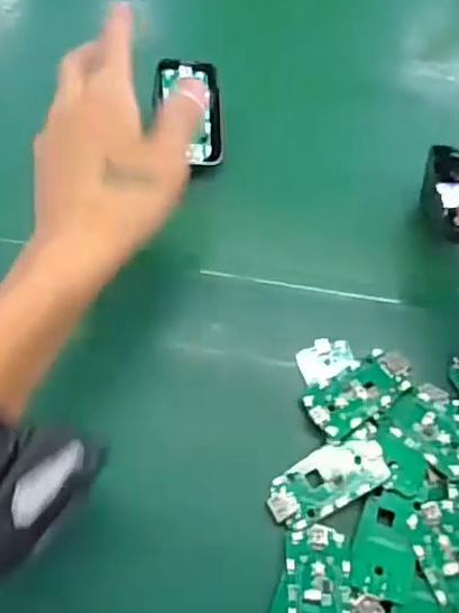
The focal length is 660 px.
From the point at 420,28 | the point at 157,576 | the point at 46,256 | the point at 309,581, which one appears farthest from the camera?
the point at 420,28

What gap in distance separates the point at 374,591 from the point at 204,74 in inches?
12.78

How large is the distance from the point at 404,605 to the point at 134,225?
0.746 ft

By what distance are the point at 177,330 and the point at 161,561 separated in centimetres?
14.0

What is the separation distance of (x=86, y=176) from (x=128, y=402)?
16.8 centimetres

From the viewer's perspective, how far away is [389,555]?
34.3 centimetres

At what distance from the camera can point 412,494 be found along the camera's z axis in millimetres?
350

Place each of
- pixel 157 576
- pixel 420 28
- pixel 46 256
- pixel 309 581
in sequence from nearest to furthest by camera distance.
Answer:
pixel 46 256 → pixel 309 581 → pixel 157 576 → pixel 420 28

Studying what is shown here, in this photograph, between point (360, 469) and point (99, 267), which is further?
point (360, 469)

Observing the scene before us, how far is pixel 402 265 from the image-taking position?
2.542ft

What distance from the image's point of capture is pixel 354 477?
1.165ft

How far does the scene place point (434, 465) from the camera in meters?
0.35

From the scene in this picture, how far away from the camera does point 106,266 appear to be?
12.02 inches

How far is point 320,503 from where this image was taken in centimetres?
35.4

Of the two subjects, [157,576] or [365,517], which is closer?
[365,517]

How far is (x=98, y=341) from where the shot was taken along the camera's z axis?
1.376 feet

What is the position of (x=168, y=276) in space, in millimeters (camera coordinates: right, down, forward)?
(-40, -20, 434)

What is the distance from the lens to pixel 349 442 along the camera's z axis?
364 mm

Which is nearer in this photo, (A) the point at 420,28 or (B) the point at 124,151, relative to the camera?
(B) the point at 124,151

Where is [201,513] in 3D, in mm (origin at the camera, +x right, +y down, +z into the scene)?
(-18, 130, 431)

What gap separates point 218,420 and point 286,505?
9.6 cm

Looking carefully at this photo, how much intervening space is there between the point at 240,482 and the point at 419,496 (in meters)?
0.13

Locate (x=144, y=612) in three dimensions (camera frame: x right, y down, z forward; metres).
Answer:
(-0.050, 0.178, 0.405)
